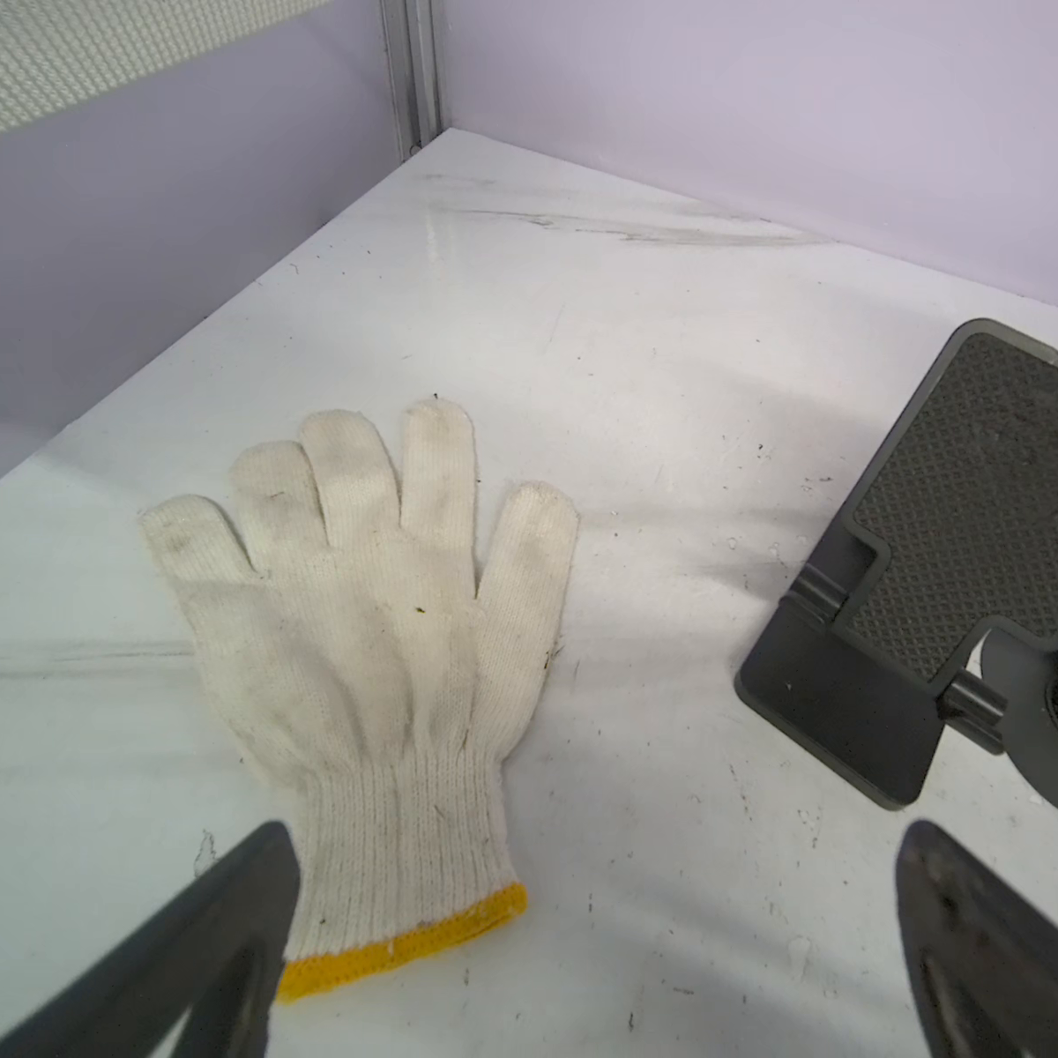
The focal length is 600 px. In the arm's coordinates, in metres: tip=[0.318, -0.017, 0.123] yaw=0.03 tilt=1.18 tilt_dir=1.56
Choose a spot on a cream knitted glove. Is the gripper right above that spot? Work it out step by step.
Cream knitted glove: at (372, 674)
Going straight down, the gripper lands at: (567, 951)
Offset right in the image: about -0.072 m
Offset up in the image: about 0.073 m
Image right, in the arm's axes = (cos(yaw), sin(yaw)) = (cos(0.03), sin(0.03)) = (1.000, 0.030)
Image up, in the arm's axes = (-sin(yaw), cos(yaw)) = (-0.030, 1.000)
Move = offset right * image right + offset up * image up = -0.072 * (1.000, 0.030) + 0.073 * (-0.030, 1.000) = (-0.074, 0.071) m
New position = tip + move = (0.318, -0.017) + (-0.074, 0.071) = (0.244, 0.054) m
Length of the move = sqrt((-0.074)^2 + 0.071^2) = 0.103 m
Lined up (within 0.02 m)? 0.103 >= 0.02, so no
